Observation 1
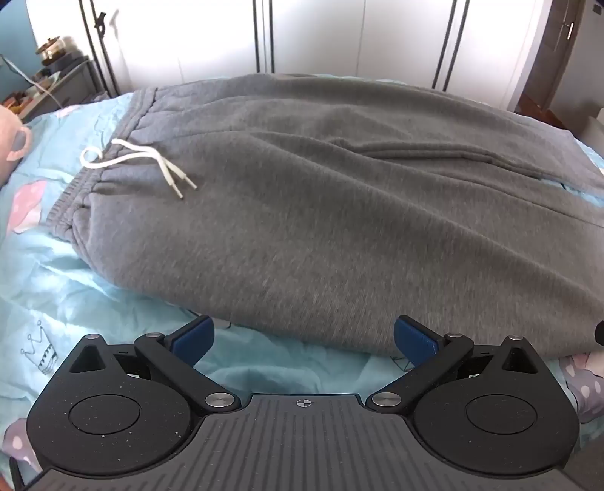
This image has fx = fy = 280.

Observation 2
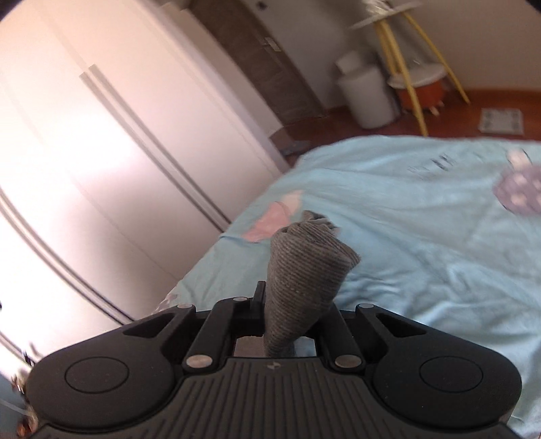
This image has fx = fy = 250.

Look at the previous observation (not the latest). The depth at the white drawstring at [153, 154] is 28 centimetres.
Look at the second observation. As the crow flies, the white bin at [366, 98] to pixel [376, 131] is 24 centimetres.
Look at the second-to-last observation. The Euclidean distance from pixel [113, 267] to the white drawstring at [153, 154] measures 14 centimetres.
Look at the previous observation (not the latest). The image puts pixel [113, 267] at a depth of 21 centimetres.
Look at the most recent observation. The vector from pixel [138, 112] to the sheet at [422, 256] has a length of 132 centimetres.
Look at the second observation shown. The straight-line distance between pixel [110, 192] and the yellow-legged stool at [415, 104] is 163 centimetres.
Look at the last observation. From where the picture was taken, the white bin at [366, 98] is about 135 centimetres away.
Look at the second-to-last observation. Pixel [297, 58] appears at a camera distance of 116 centimetres.
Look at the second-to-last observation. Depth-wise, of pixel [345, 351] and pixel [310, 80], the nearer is pixel [345, 351].
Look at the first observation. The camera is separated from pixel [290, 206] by 25 centimetres.
